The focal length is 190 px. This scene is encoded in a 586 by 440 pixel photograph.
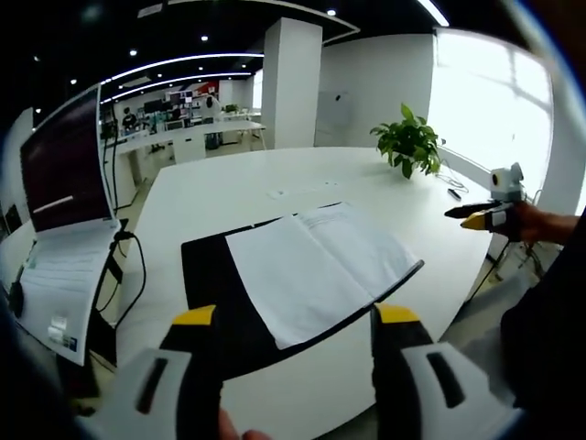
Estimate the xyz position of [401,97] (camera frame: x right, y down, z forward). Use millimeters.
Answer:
(1493, -1722, 2009)

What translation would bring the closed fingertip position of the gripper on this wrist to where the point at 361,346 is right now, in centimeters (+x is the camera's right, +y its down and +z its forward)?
(9.8, 13.5, 12.3)

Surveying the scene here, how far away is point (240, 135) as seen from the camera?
461.1cm

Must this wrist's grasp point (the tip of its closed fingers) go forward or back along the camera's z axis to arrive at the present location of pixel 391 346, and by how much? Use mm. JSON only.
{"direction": "back", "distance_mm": 53}

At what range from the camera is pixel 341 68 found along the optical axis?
262.6 cm

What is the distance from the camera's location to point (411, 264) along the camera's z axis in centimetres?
35.8

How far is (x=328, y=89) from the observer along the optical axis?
3.053 metres

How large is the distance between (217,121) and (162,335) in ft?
11.147

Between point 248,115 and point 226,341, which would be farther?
point 248,115

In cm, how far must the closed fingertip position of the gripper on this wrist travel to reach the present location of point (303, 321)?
18.7

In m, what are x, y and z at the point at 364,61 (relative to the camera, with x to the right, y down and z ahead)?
(1.139, -2.593, 2.217)

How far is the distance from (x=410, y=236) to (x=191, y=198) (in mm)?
697

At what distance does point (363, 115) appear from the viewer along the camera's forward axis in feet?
8.761

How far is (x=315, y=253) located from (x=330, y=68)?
12.775 ft

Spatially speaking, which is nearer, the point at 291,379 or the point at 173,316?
the point at 291,379

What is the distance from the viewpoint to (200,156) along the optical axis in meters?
2.077

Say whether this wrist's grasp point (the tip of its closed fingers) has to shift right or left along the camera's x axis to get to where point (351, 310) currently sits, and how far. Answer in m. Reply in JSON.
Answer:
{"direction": "right", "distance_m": 0.089}

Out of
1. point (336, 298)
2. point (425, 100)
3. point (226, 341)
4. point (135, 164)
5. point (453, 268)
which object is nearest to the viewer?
point (226, 341)

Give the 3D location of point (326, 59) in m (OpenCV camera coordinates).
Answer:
(0.619, -3.209, 2.824)

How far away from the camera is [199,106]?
12.368 feet

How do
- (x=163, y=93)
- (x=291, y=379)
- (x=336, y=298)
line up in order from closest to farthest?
1. (x=291, y=379)
2. (x=336, y=298)
3. (x=163, y=93)

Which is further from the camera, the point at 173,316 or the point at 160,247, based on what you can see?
the point at 160,247

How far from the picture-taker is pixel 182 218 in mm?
489

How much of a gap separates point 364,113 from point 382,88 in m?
0.538

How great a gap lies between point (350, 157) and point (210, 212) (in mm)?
917

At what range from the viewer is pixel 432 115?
5.737 ft

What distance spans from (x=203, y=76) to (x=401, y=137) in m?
7.233
